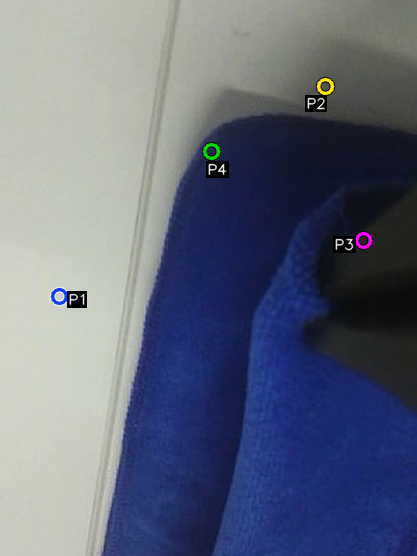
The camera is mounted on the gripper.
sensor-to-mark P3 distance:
9.6 centimetres
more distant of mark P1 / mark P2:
mark P1
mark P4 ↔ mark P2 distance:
3.0 centimetres
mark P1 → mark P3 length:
13.8 centimetres
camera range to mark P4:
17.5 centimetres
